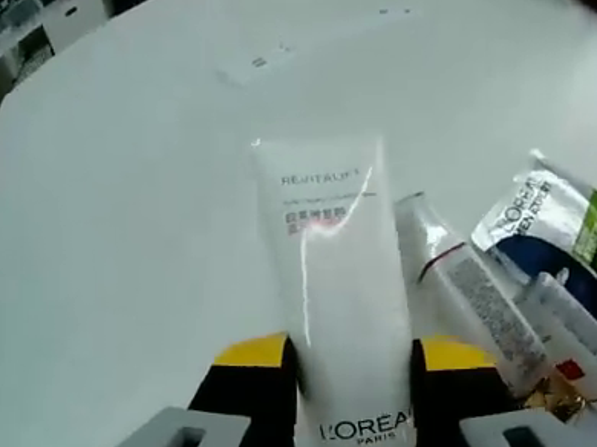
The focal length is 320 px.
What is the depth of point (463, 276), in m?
0.148
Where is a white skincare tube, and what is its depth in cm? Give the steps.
Pixel: (328, 207)
Edges: (288, 327), (406, 306)
Span in the image = √((406 - 288)² + (327 - 306)²) = 120 px
Real span ≈ 3.9 cm
Distance from the camera = focal length × real span / span in the image = 320 × 3.9 / 120 = 10.4 cm
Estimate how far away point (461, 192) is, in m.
0.212
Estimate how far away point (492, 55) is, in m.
0.323
